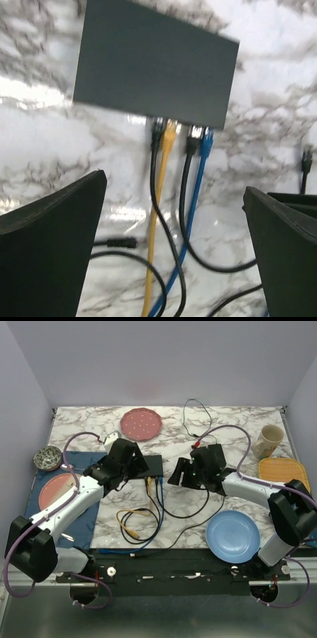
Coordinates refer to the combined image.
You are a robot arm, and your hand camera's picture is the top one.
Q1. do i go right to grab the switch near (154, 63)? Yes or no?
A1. No

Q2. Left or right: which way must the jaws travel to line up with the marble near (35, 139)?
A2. Left

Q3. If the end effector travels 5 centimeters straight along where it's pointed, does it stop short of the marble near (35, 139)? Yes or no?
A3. Yes

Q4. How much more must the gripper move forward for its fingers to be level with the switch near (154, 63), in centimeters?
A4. 15.0 centimeters

